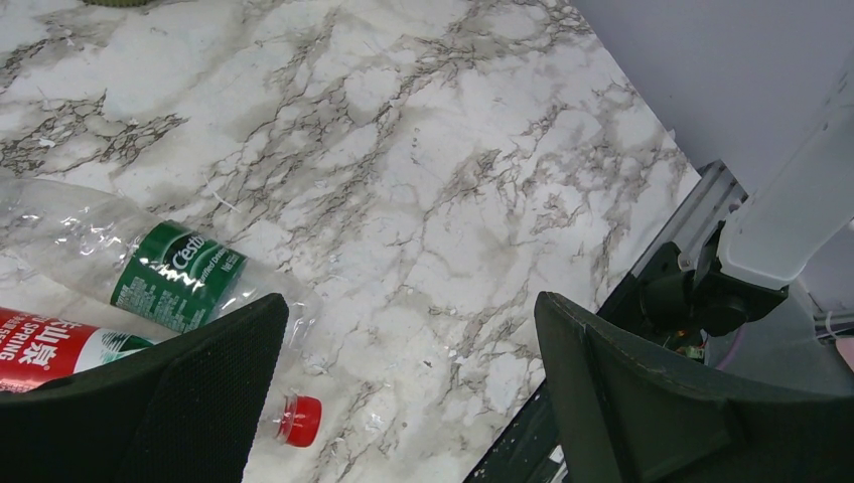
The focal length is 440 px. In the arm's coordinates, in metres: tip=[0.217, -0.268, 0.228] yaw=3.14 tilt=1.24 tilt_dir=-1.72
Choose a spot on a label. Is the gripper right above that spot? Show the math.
Label: pixel (182, 271)
Spot straight below the gripper: (305, 355)
Gap right in the picture ≈ -0.087 m
Gap up in the picture ≈ 0.042 m
Picture right, in the arm's axes = (cos(yaw), sin(yaw)) = (cos(3.14), sin(3.14)) = (-1.000, 0.002)
Picture up, in the arm's axes = (-sin(yaw), cos(yaw)) = (-0.002, -1.000)
Move = gap right * picture right + gap up * picture up = -0.087 * (-1.000, 0.002) + 0.042 * (-0.002, -1.000) = (0.087, -0.042) m
Goal = tip + move = (0.217, -0.268) + (0.087, -0.042) = (0.304, -0.310) m
Distance to move = sqrt(0.087^2 + (-0.042)^2) = 0.097 m
Lined up (within 0.02 m)? 0.097 >= 0.02, so no
